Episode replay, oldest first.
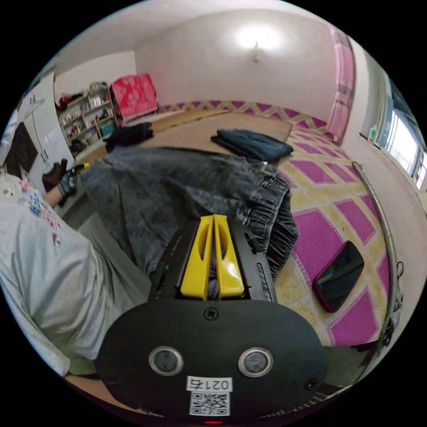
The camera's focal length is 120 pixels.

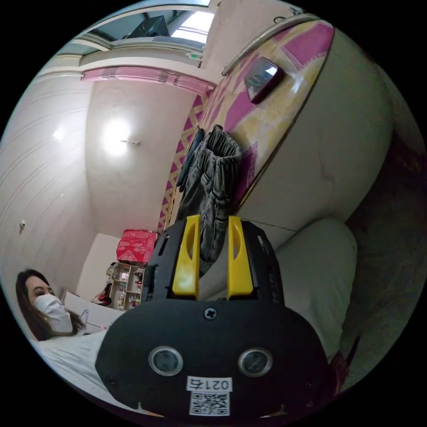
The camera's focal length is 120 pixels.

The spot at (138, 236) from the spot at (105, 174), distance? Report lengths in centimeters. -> 193.1 cm
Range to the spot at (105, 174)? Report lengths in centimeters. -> 207.1 cm
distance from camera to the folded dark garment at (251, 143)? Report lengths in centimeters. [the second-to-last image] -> 53.0 cm
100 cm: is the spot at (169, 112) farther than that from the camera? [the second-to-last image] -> yes
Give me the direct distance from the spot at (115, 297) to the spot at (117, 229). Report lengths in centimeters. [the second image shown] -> 199.9 cm
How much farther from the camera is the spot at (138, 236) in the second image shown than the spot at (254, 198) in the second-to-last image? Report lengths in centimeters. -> 293.2 cm
